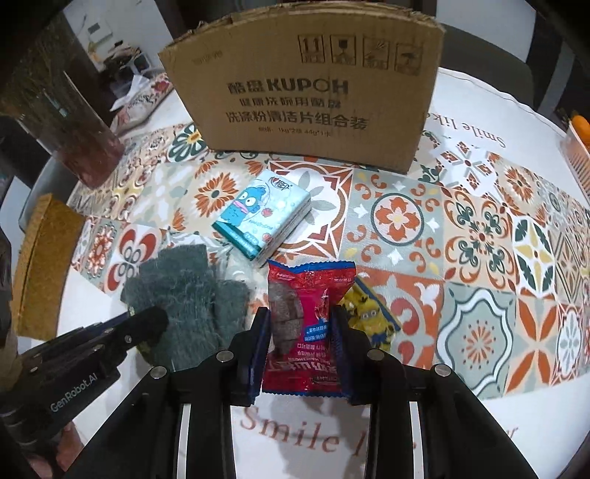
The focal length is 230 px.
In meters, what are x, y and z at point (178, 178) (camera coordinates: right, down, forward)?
(-0.154, -0.097, 0.250)

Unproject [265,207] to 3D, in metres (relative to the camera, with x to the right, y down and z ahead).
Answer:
(-0.026, -0.036, 0.176)

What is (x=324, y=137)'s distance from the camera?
0.19 metres

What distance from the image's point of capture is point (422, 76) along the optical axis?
99mm

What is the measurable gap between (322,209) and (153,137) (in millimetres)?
352

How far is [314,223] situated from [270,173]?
0.193 ft

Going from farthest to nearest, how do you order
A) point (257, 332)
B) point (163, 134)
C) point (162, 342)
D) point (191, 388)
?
point (163, 134), point (162, 342), point (257, 332), point (191, 388)

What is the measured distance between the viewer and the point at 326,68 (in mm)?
119

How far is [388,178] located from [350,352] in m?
0.18

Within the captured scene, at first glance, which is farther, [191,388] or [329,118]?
[329,118]

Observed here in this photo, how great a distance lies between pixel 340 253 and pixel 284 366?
0.10m

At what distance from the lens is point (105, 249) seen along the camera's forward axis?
0.773 ft

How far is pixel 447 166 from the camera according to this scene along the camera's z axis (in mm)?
199

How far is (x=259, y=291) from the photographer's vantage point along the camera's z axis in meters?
0.18

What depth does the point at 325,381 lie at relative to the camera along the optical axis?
0.10 m

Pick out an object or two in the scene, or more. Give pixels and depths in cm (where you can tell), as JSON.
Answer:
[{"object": "brown fuzzy block", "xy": [44, 265]}, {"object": "big cardboard box", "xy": [306, 92], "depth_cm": 14.5}, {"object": "table", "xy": [479, 103]}, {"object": "small yellow cartoon packet", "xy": [372, 317], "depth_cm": 13.5}, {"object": "small blue tissue pack", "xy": [264, 217], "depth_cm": 17.3}, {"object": "red snack packet", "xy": [308, 324], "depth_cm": 10.5}]

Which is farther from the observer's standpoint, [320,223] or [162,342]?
[320,223]

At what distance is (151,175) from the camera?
0.27m
